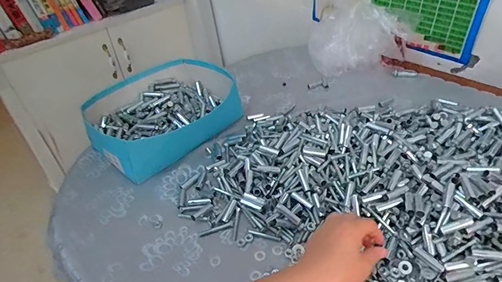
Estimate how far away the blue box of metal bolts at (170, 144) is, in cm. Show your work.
Edge pixels: (96, 150), (225, 70)
Real span ≈ 32.4 cm
Span in the image = √((225 − 96)² + (150 − 70)²) = 152 px
Focal length ≈ 340 px
Distance = focal length × real span / span in the image = 340 × 32.4 / 152 = 72.5 cm
